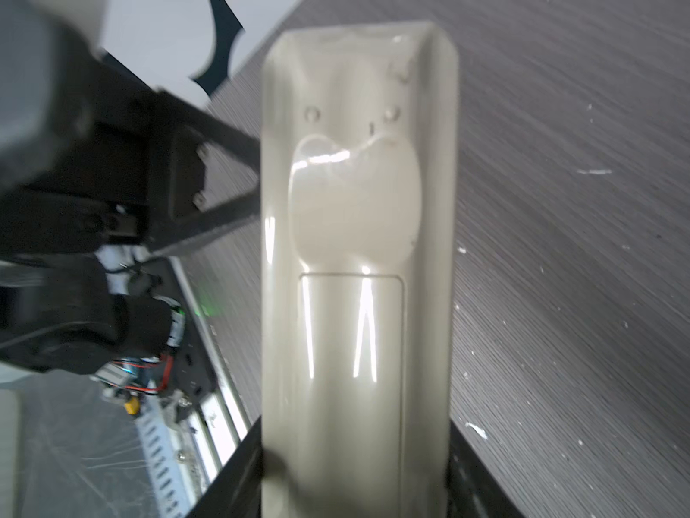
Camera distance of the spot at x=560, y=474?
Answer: approximately 19.4 centimetres
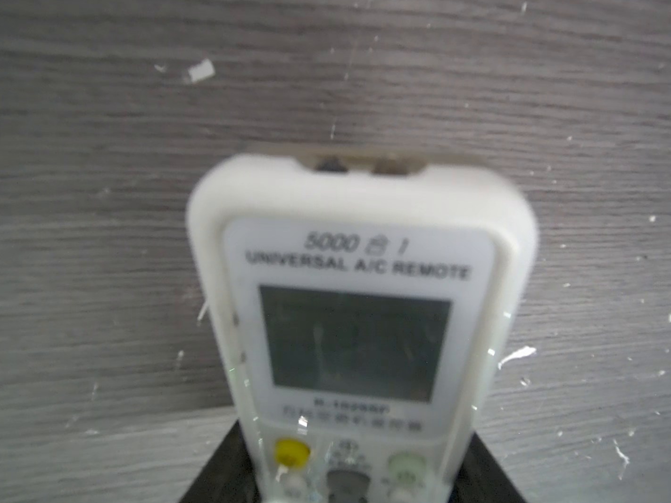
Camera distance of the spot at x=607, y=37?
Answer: approximately 8.4 centimetres
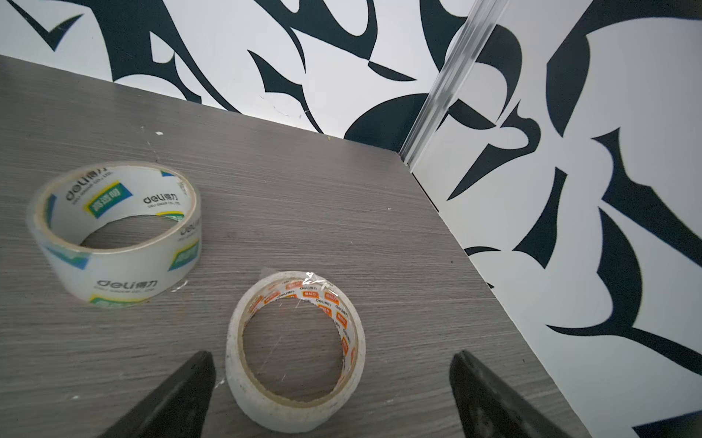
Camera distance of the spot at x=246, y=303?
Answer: approximately 15.8 centimetres
